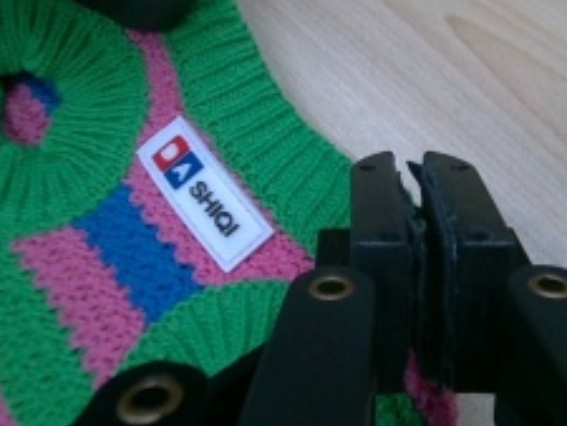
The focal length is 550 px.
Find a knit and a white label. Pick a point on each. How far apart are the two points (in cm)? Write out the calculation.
Knit: at (21, 265), depth ≈ 10.7 cm
White label: at (223, 218), depth ≈ 10.9 cm
Gap in the image plane ≈ 4.1 cm
Depth gap = 10.9 − 10.7 = 0.2 cm
Total distance = √(gap in the image plane² + depth gap²) = √(4.1² + 0.2²) = 4.1 cm
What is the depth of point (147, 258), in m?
0.106
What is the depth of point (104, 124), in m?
0.132
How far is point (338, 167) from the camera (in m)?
0.120
